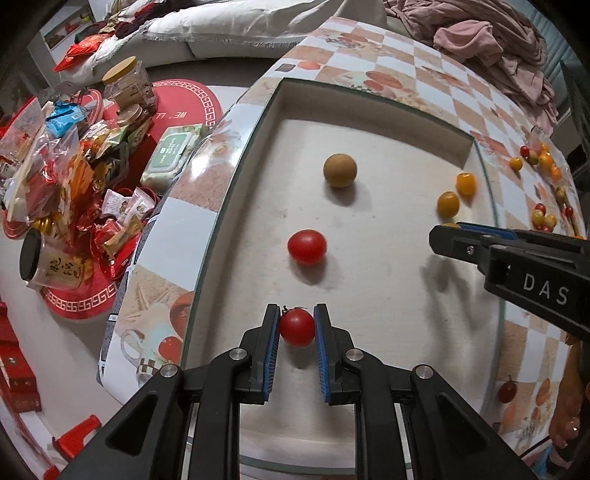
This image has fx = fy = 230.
| 3D dist point (125,127) to point (223,370) (inches) | 20 |
| 3D dist point (428,336) to point (291,81) (inches) | 10 |
| 3D dist point (200,378) to point (386,242) (inches) | 6 |
| point (125,127) depth estimate (inches) | 13 |
| farther-by point (386,242) vs point (223,370) (inches) | 4 |
| camera range to point (428,336) (inches) | 6 |
